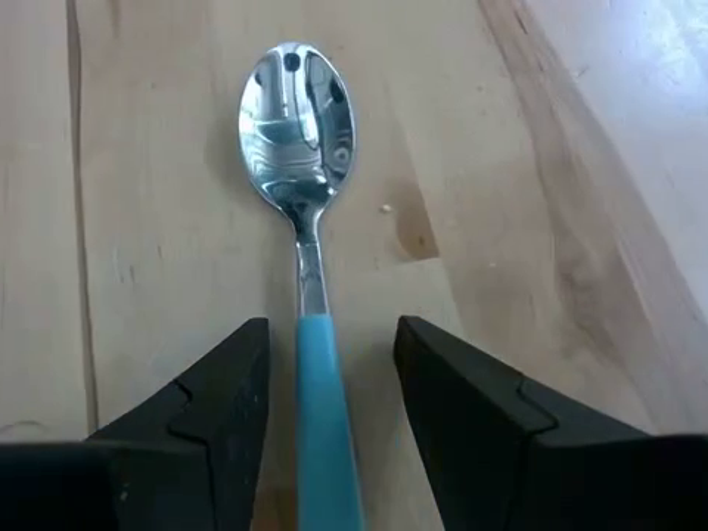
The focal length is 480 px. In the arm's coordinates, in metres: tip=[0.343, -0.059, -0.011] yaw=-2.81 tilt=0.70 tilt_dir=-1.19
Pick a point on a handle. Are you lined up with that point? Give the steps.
Handle: pixel (316, 413)
Spot straight below the gripper: (346, 346)
Offset right in the picture ≈ -0.007 m
Offset up in the picture ≈ -0.014 m
Picture right, in the arm's axes = (cos(yaw), sin(yaw)) = (cos(-2.81), sin(-2.81)) = (-0.946, -0.326)
Picture up, in the arm's axes = (-sin(yaw), cos(yaw)) = (0.326, -0.946)
Move = offset right * picture right + offset up * picture up = -0.007 * (-0.946, -0.326) + (-0.014) * (0.326, -0.946) = (0.002, 0.016) m
New position = tip + move = (0.343, -0.059) + (0.002, 0.016) = (0.345, -0.043) m
Distance to move = sqrt(0.002^2 + 0.016^2) = 0.016 m
Lined up (within 0.02 m)? 0.016 < 0.02, so yes
